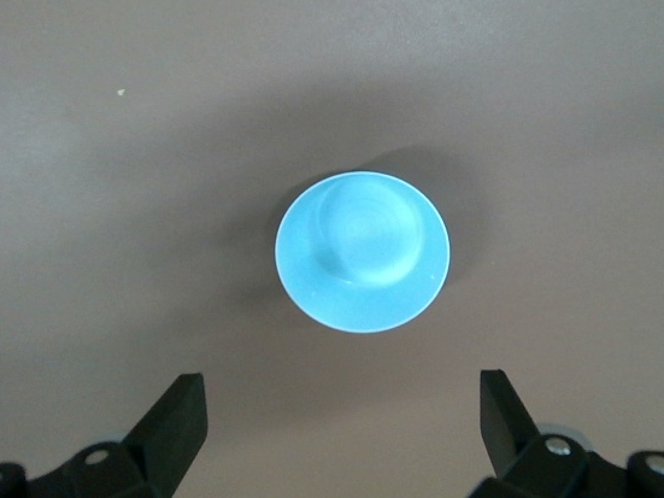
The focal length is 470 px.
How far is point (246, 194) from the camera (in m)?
0.36
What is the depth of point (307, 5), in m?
0.32
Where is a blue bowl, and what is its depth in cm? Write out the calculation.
Pixel: (362, 245)
Opposite edges: (275, 252), (448, 252)
Size in pixels = 448 − 275 = 173 px
Actual size ≈ 12.6 cm
Depth = focal length × actual size ÷ size in pixels = 470 × 12.6 ÷ 173 = 34.2 cm
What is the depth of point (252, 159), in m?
0.35
